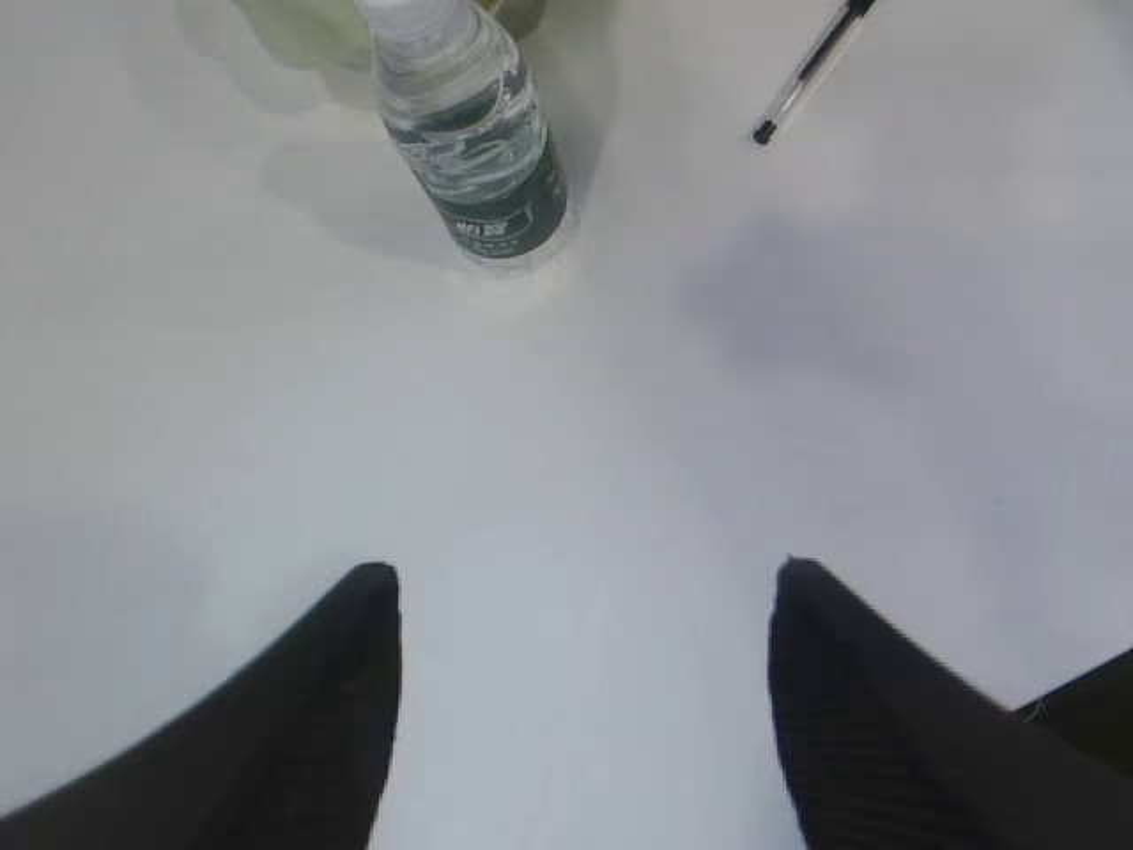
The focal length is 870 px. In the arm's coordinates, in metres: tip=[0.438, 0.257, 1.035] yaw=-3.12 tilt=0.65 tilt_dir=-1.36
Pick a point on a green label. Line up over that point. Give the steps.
Green label: at (501, 229)
Where the gripper would land: (658, 633)
Gap right in the picture ≈ -0.061 m
Gap up in the picture ≈ 0.165 m
Picture right, in the arm's axes = (cos(yaw), sin(yaw)) = (cos(-3.12), sin(-3.12)) = (-1.000, -0.022)
Picture up, in the arm's axes = (-sin(yaw), cos(yaw)) = (0.022, -1.000)
Move = gap right * picture right + gap up * picture up = -0.061 * (-1.000, -0.022) + 0.165 * (0.022, -1.000) = (0.065, -0.164) m
New position = tip + move = (0.438, 0.257) + (0.065, -0.164) = (0.503, 0.093) m
Distance to move = sqrt(0.065^2 + (-0.164)^2) = 0.176 m
Lined up before the move (within 0.02 m)? 0.176 >= 0.02, so no
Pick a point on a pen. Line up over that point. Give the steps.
Pen: at (836, 36)
Where the gripper would land: (658, 633)
Gap right in the picture ≈ 0.091 m
Gap up in the picture ≈ 0.285 m
Picture right, in the arm's axes = (cos(yaw), sin(yaw)) = (cos(-3.12), sin(-3.12)) = (-1.000, -0.022)
Picture up, in the arm's axes = (-sin(yaw), cos(yaw)) = (0.022, -1.000)
Move = gap right * picture right + gap up * picture up = 0.091 * (-1.000, -0.022) + 0.285 * (0.022, -1.000) = (-0.085, -0.287) m
New position = tip + move = (0.438, 0.257) + (-0.085, -0.287) = (0.353, -0.030) m
Distance to move = sqrt((-0.085)^2 + (-0.287)^2) = 0.299 m
Lined up before the move (within 0.02 m)? 0.299 >= 0.02, so no
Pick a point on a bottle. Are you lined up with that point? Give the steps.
Bottle: at (457, 105)
Where the gripper would land: (658, 633)
Gap right in the picture ≈ -0.060 m
Gap up in the picture ≈ 0.172 m
Picture right, in the arm's axes = (cos(yaw), sin(yaw)) = (cos(-3.12), sin(-3.12)) = (-1.000, -0.022)
Picture up, in the arm's axes = (-sin(yaw), cos(yaw)) = (0.022, -1.000)
Move = gap right * picture right + gap up * picture up = -0.060 * (-1.000, -0.022) + 0.172 * (0.022, -1.000) = (0.064, -0.171) m
New position = tip + move = (0.438, 0.257) + (0.064, -0.171) = (0.502, 0.086) m
Distance to move = sqrt(0.064^2 + (-0.171)^2) = 0.183 m
Lined up (within 0.02 m)? 0.183 >= 0.02, so no
